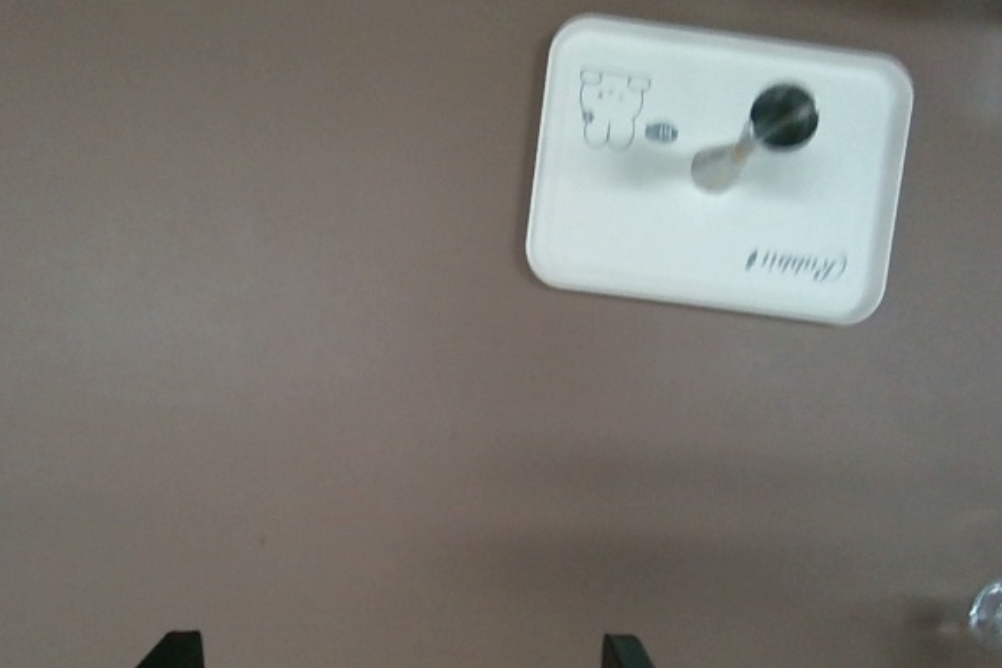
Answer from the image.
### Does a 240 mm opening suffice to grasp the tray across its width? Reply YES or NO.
NO.

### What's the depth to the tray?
Approx. 574 mm.

